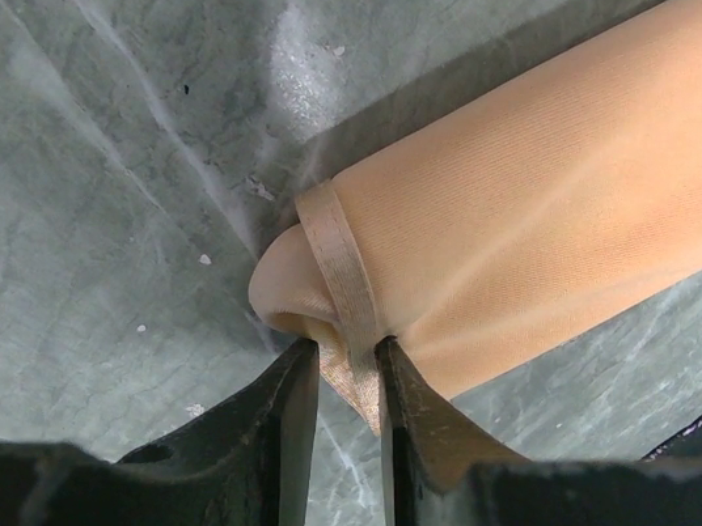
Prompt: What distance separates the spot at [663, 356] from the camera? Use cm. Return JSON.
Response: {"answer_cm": 21.9}

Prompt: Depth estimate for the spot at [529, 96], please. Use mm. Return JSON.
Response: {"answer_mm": 116}

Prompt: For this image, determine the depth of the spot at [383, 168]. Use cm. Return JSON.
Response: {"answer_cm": 11.7}

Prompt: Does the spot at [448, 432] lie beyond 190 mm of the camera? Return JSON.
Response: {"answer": false}

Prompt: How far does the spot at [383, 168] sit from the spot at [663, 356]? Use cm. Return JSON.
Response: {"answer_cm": 16.6}

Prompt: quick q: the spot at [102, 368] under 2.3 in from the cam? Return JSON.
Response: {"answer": false}

